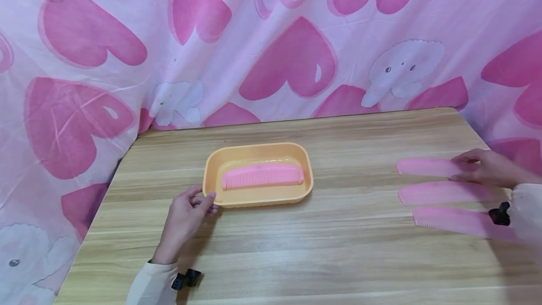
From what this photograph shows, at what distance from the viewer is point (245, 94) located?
558 millimetres

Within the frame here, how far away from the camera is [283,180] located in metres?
0.505

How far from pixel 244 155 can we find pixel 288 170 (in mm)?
117

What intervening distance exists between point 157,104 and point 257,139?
0.285 metres

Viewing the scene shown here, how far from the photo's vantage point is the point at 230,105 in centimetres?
57.2

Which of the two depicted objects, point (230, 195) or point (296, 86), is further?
point (296, 86)

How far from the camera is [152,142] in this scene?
622 mm

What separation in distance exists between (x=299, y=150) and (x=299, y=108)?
175 mm

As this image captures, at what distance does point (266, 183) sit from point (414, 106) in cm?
52.3

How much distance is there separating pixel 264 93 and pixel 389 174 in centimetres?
39.4

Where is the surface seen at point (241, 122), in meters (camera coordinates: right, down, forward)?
(-0.090, -0.101, 0.635)

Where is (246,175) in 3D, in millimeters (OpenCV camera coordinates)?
(-61, 64, 511)

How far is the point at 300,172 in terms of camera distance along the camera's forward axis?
1.644ft

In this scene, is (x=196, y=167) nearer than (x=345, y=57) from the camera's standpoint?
No

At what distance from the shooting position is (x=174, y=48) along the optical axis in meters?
0.451

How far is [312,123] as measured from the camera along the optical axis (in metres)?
0.646

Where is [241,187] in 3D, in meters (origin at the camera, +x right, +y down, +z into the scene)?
(-0.072, 0.095, 0.507)

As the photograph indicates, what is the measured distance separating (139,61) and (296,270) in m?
0.573

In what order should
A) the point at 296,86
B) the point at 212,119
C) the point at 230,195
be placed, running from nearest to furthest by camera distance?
1. the point at 230,195
2. the point at 296,86
3. the point at 212,119

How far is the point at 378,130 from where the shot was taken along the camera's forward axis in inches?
23.48

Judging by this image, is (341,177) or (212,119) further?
(212,119)

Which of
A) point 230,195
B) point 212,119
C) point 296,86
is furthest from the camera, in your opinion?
point 212,119

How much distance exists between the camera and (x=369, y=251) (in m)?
0.418
